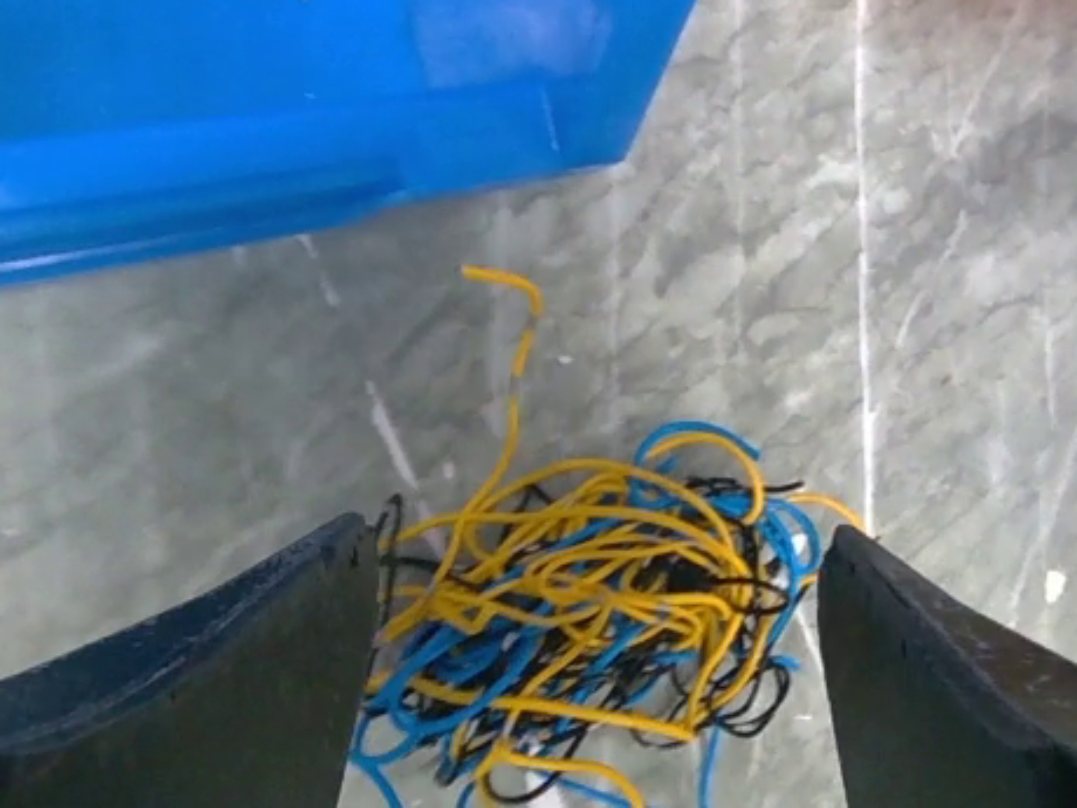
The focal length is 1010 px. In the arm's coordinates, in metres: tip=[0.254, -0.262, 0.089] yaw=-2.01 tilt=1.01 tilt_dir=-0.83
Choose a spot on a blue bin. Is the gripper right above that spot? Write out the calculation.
Blue bin: at (31, 64)
Spot straight below the gripper: (427, 504)
Gap right in the image: about -0.075 m
Gap up in the image: about 0.079 m
Image right, in the arm's axes = (cos(yaw), sin(yaw)) = (cos(-2.01), sin(-2.01)) = (-0.425, -0.905)
Image up, in the arm's axes = (-sin(yaw), cos(yaw)) = (0.905, -0.425)
Move = gap right * image right + gap up * image up = -0.075 * (-0.425, -0.905) + 0.079 * (0.905, -0.425) = (0.103, 0.034) m
New position = tip + move = (0.254, -0.262) + (0.103, 0.034) = (0.357, -0.228) m
Length of the move = sqrt(0.103^2 + 0.034^2) = 0.108 m
Lined up (within 0.02 m)? 0.108 >= 0.02, so no
